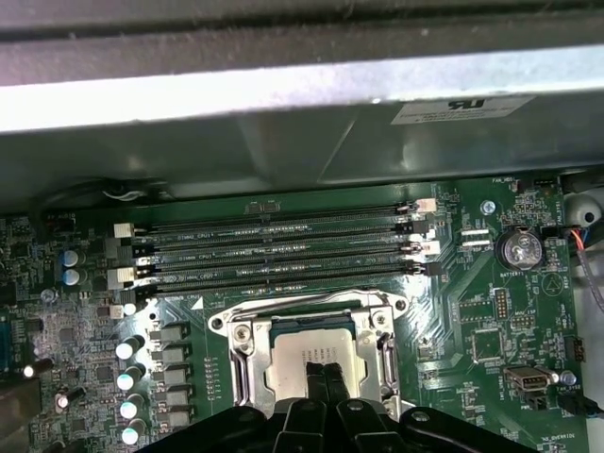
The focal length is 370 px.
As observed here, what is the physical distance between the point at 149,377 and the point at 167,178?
0.100 m

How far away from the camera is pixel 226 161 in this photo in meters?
0.126

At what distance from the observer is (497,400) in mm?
191

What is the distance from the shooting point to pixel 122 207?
184 millimetres

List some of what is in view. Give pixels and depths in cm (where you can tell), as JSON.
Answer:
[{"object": "coin battery", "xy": [519, 247], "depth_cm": 18.8}, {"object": "case wall", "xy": [284, 142]}, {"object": "cpu cover", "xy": [311, 316], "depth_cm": 18.2}]

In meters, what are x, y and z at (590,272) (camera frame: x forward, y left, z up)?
(0.175, -0.136, -0.020)

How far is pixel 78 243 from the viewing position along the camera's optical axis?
183 millimetres

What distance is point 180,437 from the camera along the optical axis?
90mm

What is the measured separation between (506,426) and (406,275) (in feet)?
0.312

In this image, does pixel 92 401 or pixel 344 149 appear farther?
pixel 92 401

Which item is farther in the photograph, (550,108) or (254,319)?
(254,319)

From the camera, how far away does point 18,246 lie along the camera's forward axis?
0.180 m

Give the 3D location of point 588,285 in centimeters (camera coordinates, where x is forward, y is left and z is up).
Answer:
(21.0, -16.3, -3.1)

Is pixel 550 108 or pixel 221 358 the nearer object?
pixel 550 108

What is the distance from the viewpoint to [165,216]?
0.605 feet

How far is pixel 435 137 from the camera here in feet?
0.362

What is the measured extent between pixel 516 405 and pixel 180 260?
0.188 metres

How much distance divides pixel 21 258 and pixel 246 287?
4.39 inches
